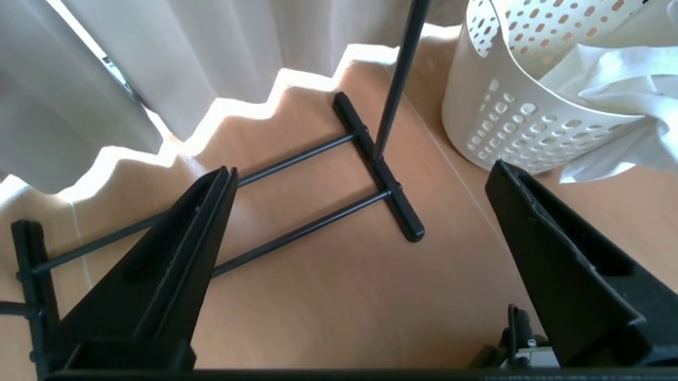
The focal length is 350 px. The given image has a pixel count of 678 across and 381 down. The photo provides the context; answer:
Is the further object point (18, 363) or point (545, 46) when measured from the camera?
point (545, 46)

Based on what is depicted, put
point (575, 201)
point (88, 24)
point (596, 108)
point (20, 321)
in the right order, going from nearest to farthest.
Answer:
point (88, 24)
point (596, 108)
point (20, 321)
point (575, 201)

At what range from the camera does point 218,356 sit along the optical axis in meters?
0.680

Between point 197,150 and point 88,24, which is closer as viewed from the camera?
point 88,24

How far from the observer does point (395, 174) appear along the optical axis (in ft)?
2.728

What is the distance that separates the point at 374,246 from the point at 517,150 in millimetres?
349

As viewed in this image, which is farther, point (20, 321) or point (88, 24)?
point (20, 321)

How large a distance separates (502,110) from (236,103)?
605mm

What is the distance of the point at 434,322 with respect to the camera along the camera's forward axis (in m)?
0.703

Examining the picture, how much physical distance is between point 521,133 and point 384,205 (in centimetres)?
31.5

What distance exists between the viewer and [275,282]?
0.733 m

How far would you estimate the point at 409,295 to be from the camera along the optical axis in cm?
72.4

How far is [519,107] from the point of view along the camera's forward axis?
0.576 m

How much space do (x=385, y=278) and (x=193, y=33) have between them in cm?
61.4

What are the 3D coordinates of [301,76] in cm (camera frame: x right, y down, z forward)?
(-8.8, -30.1, 91.1)

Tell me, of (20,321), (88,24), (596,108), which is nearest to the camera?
(88,24)

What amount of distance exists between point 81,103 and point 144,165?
0.752ft

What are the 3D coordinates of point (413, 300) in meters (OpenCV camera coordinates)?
(0.163, 0.225, 0.720)

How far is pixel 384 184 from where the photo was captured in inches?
31.18

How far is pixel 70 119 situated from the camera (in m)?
0.681

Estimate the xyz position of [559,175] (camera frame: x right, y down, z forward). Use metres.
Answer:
(0.533, -0.038, 0.820)

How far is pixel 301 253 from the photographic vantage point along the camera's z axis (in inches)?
29.79

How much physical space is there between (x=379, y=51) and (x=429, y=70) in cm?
14.7
